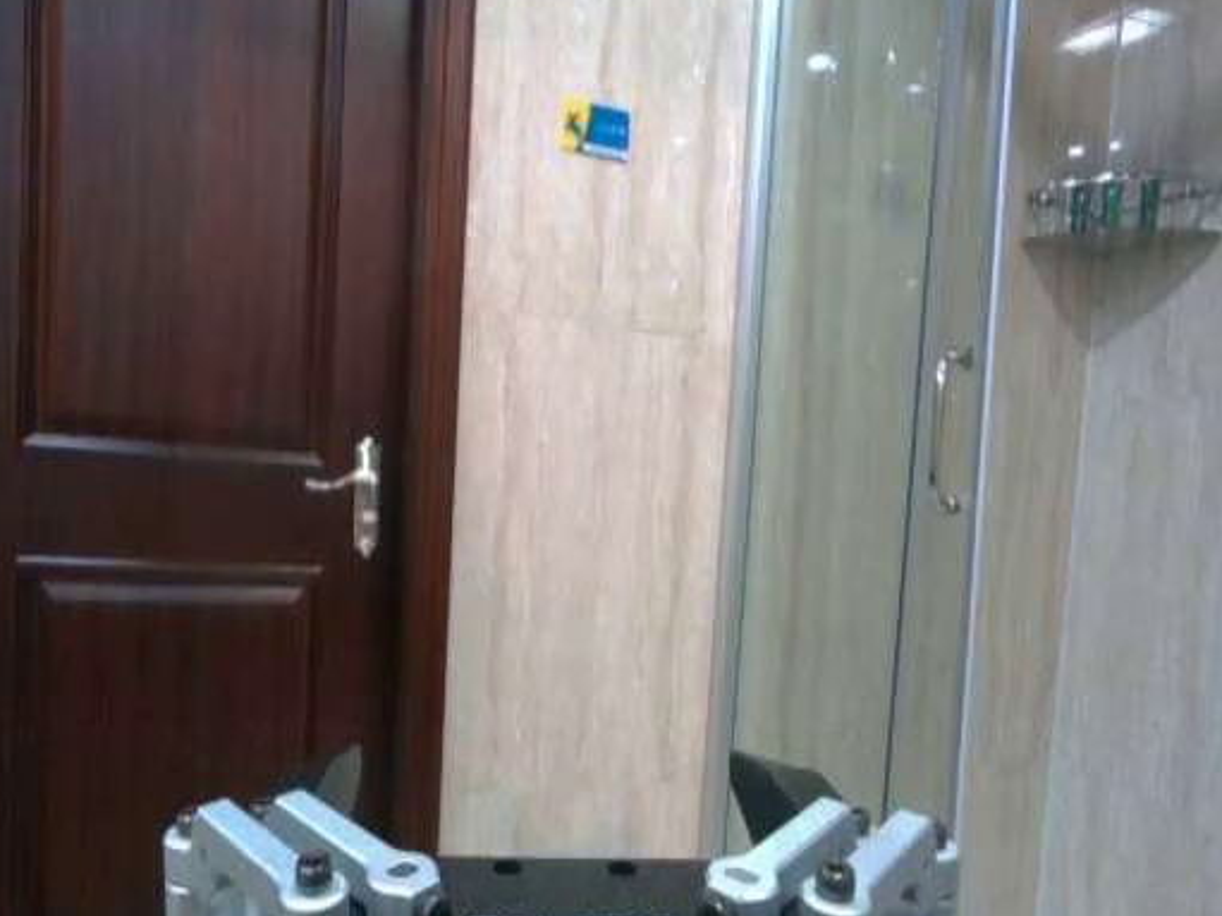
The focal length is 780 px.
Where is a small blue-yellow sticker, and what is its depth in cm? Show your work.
Location: (596, 127)
Opposite edges: (563, 121), (629, 134)
Span in pixels = √((629 − 563)² + (134 − 121)²) = 67 px
Actual span ≈ 11.7 cm
Depth = focal length × actual span ÷ span in pixels = 780 × 11.7 ÷ 67 = 136.2 cm
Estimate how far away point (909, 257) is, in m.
1.076
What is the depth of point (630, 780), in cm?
140.3
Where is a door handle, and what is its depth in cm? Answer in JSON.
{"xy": [367, 455], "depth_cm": 130.9}
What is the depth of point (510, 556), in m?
1.307
